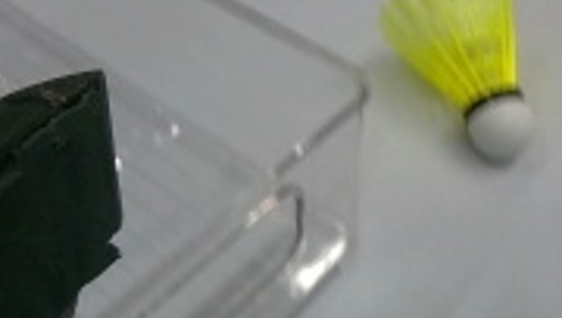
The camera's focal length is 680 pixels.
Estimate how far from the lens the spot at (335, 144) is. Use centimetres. 19.2 cm
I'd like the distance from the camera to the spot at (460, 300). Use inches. 9.2 in
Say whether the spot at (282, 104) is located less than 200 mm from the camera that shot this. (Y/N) N
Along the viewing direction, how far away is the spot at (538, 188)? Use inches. 10.4 in
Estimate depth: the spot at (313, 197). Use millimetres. 208 mm
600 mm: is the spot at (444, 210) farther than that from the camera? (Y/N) N
